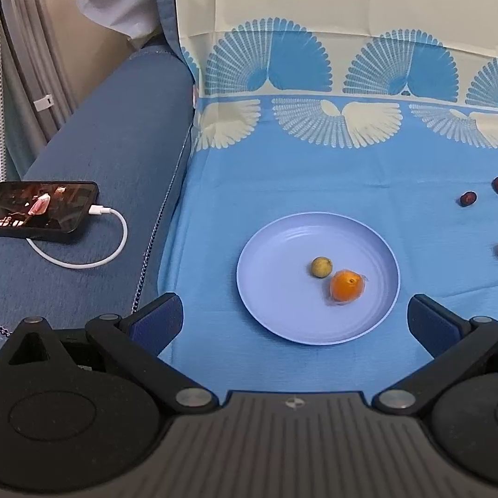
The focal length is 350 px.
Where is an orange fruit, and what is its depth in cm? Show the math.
Pixel: (348, 285)
Edge pixels: (329, 286), (364, 286)
Size in pixels = 364 - 329 = 35 px
Physical size: about 4.0 cm
Depth = focal length * physical size / size in pixels = 350 * 4.0 / 35 = 40.0 cm
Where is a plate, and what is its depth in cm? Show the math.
Pixel: (290, 302)
Edge pixels: (236, 278), (399, 278)
Size in pixels = 399 - 236 = 163 px
Physical size: about 19.9 cm
Depth = focal length * physical size / size in pixels = 350 * 19.9 / 163 = 42.7 cm
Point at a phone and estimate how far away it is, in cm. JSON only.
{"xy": [17, 209], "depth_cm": 27.7}
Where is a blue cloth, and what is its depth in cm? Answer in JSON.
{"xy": [459, 239], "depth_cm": 47.5}
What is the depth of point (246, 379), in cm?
33.8
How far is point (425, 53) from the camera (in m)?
0.667
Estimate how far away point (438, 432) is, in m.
0.048
